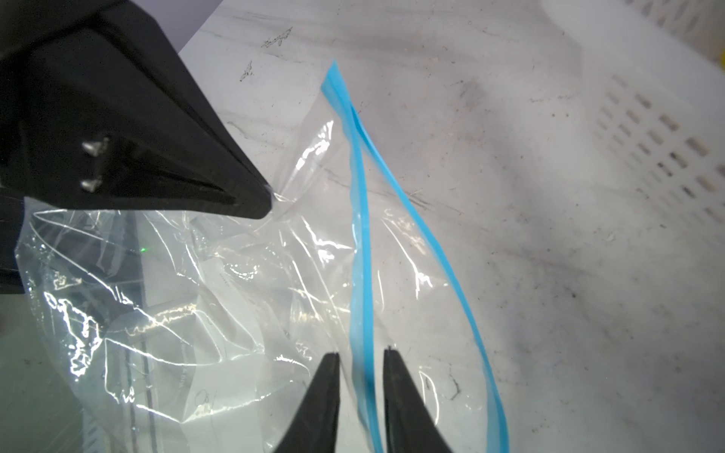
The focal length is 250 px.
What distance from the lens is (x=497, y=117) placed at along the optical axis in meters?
0.183

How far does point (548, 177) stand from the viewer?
0.162m

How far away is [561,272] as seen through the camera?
0.486ft

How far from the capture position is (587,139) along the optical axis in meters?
0.158

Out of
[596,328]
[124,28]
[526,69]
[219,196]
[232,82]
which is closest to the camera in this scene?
[124,28]

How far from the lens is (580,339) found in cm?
13.9

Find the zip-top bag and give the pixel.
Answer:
(196, 293)

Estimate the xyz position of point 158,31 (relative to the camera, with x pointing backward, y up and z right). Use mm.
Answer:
(-92, 64, -73)

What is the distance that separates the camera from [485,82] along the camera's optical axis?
19.3 cm

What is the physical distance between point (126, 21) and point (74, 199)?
0.063 m

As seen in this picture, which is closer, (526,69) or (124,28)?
(124,28)

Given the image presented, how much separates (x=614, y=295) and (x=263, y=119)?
32.3 cm

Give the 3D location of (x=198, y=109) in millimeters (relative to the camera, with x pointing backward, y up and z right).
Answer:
(-97, 39, -61)

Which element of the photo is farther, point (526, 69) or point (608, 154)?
point (526, 69)

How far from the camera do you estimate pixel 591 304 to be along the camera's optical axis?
0.140 m

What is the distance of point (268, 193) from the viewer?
0.398ft

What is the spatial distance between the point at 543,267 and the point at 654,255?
0.163 ft
